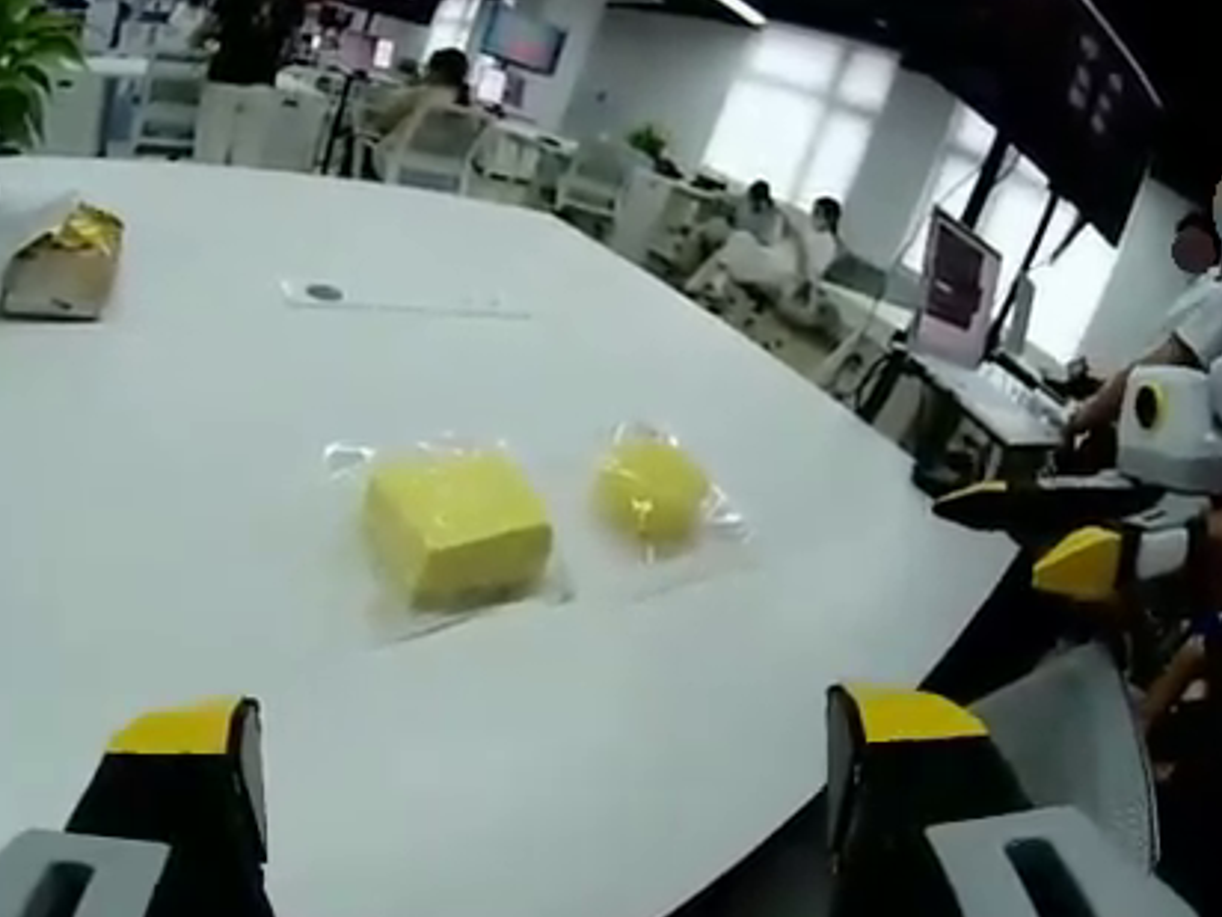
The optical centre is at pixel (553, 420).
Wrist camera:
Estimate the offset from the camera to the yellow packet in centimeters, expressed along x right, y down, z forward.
(-38.9, -12.1, 39.1)
